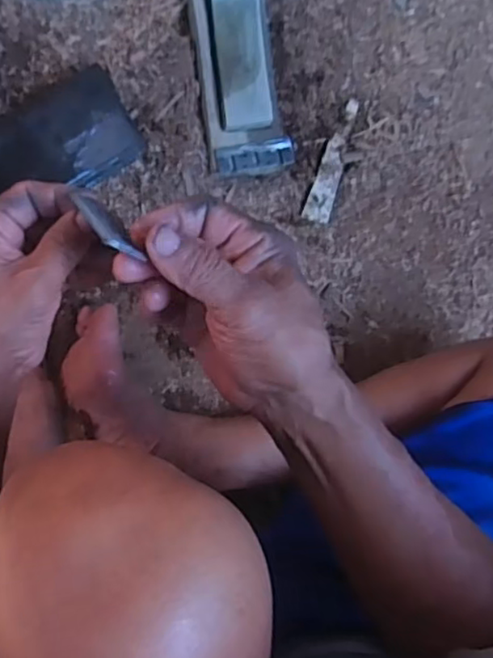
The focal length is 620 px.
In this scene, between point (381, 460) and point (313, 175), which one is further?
point (313, 175)

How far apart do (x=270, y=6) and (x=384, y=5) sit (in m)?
0.14

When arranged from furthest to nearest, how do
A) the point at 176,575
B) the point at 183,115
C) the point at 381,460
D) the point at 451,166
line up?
1. the point at 451,166
2. the point at 183,115
3. the point at 381,460
4. the point at 176,575

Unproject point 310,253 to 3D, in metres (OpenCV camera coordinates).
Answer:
(0.064, -0.079, 0.714)

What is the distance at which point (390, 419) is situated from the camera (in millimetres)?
595

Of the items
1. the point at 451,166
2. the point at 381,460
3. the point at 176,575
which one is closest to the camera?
the point at 176,575

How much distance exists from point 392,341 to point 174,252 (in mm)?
466

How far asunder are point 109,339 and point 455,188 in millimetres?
448

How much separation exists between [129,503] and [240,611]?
0.06 meters

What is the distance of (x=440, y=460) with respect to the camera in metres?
0.54

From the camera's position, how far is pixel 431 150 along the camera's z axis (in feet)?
2.56

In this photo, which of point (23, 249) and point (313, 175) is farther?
point (313, 175)

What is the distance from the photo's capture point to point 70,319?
2.007ft

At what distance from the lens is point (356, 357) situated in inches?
28.32

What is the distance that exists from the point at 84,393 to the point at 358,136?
0.42 metres

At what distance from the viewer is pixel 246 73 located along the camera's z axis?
0.67 metres

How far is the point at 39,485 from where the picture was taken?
0.787 ft

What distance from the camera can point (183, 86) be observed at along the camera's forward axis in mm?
675

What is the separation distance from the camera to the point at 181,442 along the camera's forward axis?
0.60 meters

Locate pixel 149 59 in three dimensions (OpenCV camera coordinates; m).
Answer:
(-0.107, -0.281, 0.675)

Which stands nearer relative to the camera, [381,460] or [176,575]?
[176,575]

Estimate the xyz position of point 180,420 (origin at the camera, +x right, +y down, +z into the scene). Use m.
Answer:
(-0.069, 0.095, 0.623)

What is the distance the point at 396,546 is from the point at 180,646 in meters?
0.20
